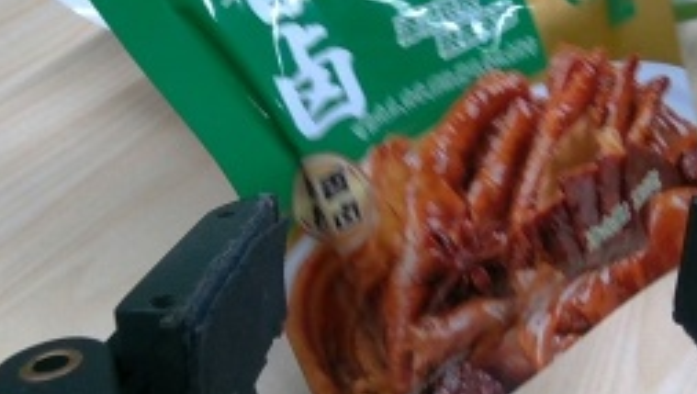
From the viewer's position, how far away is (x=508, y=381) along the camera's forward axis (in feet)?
0.620

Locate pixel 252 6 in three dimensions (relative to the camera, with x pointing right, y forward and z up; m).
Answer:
(-0.022, 0.142, 0.044)

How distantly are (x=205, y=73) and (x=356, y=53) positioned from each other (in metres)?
0.036

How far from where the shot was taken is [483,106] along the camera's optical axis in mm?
164

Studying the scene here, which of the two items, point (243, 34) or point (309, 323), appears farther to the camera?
point (309, 323)

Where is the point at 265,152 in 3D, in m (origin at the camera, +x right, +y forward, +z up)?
(-0.019, 0.147, 0.010)

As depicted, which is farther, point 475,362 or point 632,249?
point 632,249

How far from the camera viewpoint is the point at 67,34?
1.025 ft

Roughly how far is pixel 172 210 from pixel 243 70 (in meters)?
0.116

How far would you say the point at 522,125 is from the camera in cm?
16.9

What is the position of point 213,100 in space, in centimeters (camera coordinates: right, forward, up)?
(-3.0, 14.3, 2.2)

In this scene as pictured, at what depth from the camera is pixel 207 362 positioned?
0.237 ft

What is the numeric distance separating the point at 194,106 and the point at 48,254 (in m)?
0.124

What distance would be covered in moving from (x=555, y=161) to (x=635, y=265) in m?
0.061

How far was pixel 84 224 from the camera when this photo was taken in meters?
0.241

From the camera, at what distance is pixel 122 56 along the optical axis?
0.990 ft

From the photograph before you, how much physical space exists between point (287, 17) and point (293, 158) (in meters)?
0.033

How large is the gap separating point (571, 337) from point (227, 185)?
0.475ft

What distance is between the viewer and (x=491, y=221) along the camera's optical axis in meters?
0.171

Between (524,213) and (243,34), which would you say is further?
(524,213)

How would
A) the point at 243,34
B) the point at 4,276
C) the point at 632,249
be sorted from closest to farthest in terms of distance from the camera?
the point at 243,34, the point at 632,249, the point at 4,276

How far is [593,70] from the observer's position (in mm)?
177

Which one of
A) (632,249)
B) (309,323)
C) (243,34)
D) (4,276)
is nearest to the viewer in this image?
(243,34)
